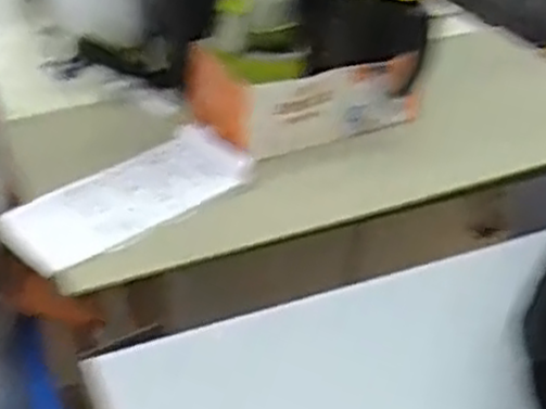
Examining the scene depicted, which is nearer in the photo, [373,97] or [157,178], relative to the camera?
[157,178]

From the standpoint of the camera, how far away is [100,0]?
0.80 m

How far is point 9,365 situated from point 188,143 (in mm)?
242

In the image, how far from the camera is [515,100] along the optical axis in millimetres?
1006

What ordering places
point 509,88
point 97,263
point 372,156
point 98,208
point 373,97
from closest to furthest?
point 97,263, point 98,208, point 373,97, point 372,156, point 509,88

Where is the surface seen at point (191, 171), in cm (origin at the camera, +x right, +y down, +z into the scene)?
(-6.4, -2.6, 67.1)

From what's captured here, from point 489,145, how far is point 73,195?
0.53m

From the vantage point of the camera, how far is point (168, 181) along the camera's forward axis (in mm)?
667

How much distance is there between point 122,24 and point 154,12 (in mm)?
35

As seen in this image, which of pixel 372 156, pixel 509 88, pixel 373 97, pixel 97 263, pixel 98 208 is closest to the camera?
pixel 97 263

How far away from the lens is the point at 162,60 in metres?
0.83

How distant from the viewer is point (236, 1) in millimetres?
679

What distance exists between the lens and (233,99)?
2.291 feet

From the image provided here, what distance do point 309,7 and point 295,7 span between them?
0.046ft

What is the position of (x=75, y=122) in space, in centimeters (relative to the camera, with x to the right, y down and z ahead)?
(-18.0, -7.5, 77.8)

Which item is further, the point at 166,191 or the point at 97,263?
the point at 166,191

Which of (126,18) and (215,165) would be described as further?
(126,18)

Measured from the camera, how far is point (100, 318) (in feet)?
2.39

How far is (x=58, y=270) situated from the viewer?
0.58 meters

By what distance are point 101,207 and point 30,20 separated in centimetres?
43.9

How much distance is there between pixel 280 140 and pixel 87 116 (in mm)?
198

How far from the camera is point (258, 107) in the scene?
0.68 metres

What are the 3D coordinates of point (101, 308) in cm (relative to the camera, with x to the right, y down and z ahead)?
(-14.5, 8.8, 72.8)
